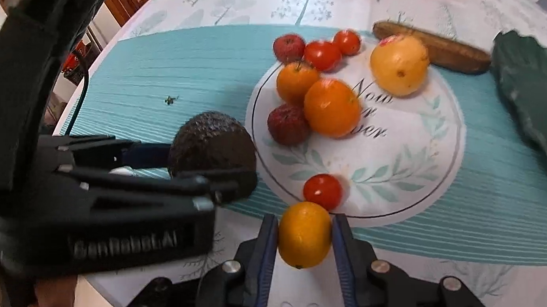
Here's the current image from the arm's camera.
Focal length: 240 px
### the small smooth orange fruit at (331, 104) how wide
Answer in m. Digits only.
0.043

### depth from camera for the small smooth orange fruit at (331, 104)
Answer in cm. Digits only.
16.9

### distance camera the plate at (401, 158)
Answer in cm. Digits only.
18.5

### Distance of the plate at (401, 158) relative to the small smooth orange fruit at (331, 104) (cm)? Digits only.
7.3

